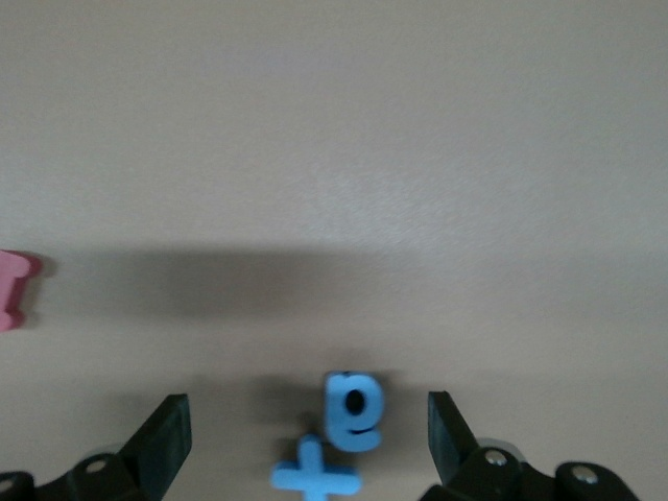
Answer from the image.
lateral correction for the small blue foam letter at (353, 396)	right
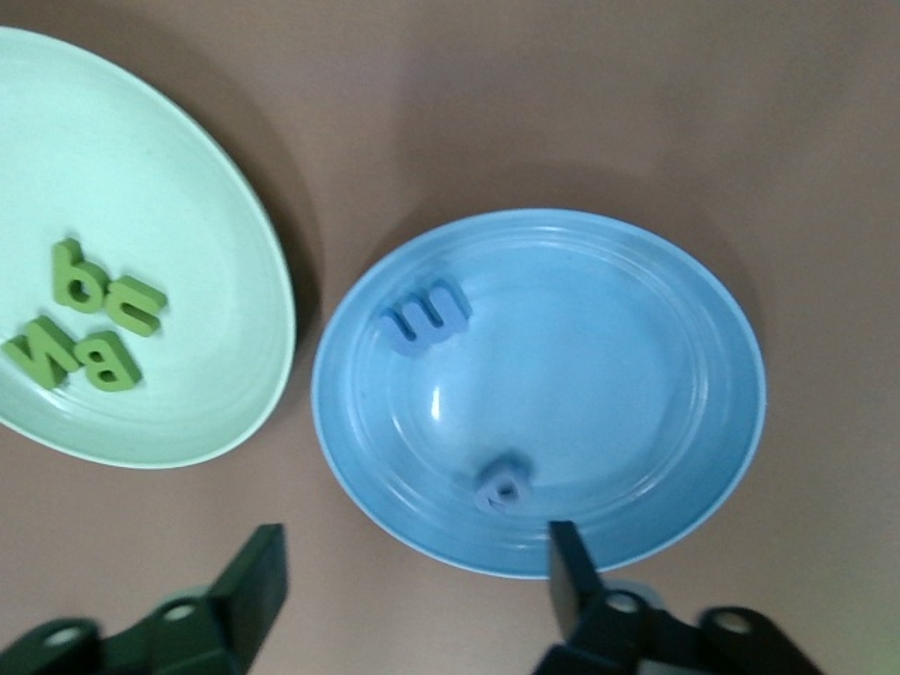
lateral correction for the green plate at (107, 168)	left
